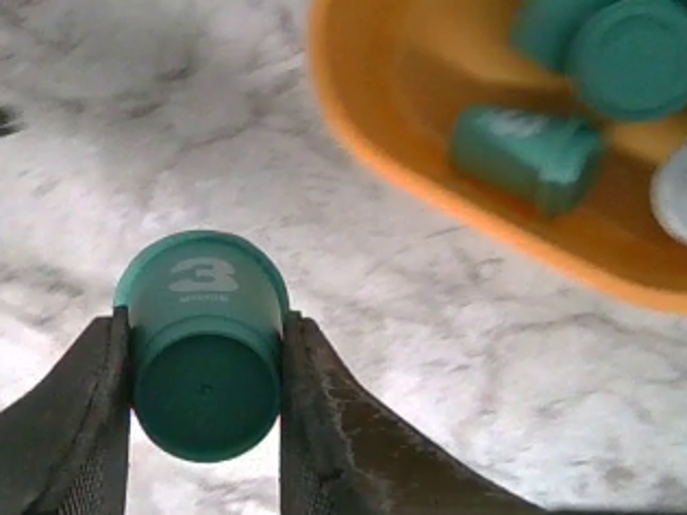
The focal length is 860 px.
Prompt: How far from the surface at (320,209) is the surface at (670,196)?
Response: 12.4 centimetres

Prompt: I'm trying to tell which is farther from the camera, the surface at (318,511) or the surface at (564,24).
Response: the surface at (564,24)

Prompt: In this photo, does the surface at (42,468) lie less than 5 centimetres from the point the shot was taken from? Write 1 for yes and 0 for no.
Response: 0

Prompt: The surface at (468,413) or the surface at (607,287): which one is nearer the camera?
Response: the surface at (607,287)

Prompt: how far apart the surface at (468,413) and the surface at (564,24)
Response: 13.8 centimetres

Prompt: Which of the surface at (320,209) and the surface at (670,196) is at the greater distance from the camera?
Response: the surface at (320,209)

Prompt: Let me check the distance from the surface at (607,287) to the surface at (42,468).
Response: 19.3 centimetres

